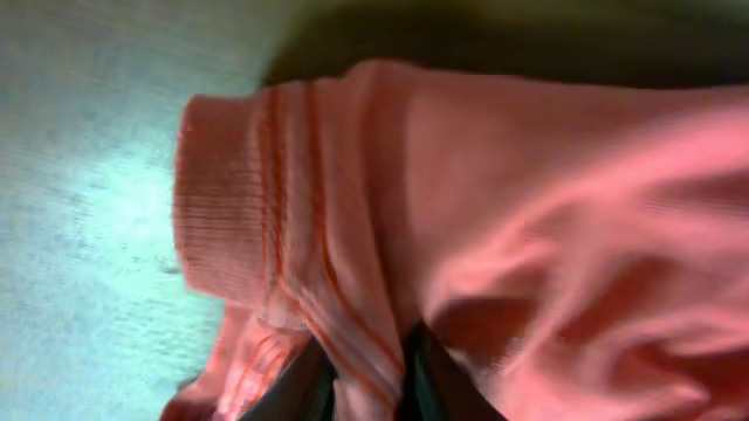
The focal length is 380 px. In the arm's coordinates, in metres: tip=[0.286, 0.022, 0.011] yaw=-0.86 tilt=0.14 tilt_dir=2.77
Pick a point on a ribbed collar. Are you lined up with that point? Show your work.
Ribbed collar: pixel (224, 199)
Spot straight below the gripper: (381, 285)
Gap right in the picture ≈ -0.033 m
Gap up in the picture ≈ 0.037 m
Picture right, in the arm's axes = (cos(yaw), sin(yaw)) = (cos(-0.86), sin(-0.86)) = (0.652, -0.758)
Picture up, in the arm's axes = (-sin(yaw), cos(yaw)) = (0.758, 0.652)
Move = gap right × picture right + gap up × picture up = -0.033 × (0.652, -0.758) + 0.037 × (0.758, 0.652) = (0.007, 0.049) m
Goal = tip + move = (0.286, 0.022) + (0.007, 0.049) = (0.293, 0.071) m
Distance to move = √(0.007² + 0.049²) = 0.049 m
Lined up (within 0.02 m)? 0.049 ≥ 0.02, so no
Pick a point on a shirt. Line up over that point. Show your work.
Shirt: pixel (527, 199)
Spot straight below the gripper: (381, 285)
Gap right in the picture ≈ 0.033 m
Gap up in the picture ≈ 0.037 m
Picture right, in the arm's axes = (cos(yaw), sin(yaw)) = (cos(-0.86), sin(-0.86)) = (0.652, -0.758)
Picture up, in the arm's axes = (-sin(yaw), cos(yaw)) = (0.758, 0.652)
Move = gap right × picture right + gap up × picture up = 0.033 × (0.652, -0.758) + 0.037 × (0.758, 0.652) = (0.050, -0.001) m
Goal = tip + move = (0.286, 0.022) + (0.050, -0.001) = (0.336, 0.021) m
Distance to move = √(0.050² + (-0.001)²) = 0.050 m
Lined up to begin with (within 0.02 m)? 0.050 ≥ 0.02, so no
